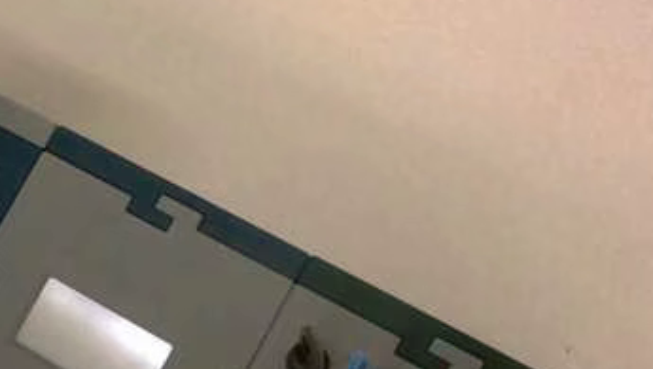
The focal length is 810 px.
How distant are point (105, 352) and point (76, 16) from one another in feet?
0.630

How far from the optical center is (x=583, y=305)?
1.115 feet

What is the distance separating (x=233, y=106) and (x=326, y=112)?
1.61 inches

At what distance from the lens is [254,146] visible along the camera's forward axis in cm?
36.0

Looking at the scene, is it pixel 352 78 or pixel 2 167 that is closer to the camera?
pixel 2 167

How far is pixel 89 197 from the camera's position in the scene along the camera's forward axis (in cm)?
26.4

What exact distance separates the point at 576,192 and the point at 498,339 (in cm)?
6.9

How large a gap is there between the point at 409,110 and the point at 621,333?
4.87 inches

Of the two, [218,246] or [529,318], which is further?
[529,318]

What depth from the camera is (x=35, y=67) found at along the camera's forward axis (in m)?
0.371

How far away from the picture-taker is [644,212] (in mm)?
350

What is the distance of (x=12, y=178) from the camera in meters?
0.265

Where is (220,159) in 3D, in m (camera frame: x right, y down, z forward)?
(-0.048, -0.011, 0.358)

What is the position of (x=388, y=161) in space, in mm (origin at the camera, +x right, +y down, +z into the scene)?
(25, -9, 357)

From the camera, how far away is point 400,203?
1.154 ft

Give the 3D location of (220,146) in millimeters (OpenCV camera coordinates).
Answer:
(-48, -17, 360)

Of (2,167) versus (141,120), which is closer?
(2,167)

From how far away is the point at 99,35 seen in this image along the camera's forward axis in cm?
37.5

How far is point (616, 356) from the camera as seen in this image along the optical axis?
334 millimetres

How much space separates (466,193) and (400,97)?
51mm

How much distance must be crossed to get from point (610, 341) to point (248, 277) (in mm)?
160
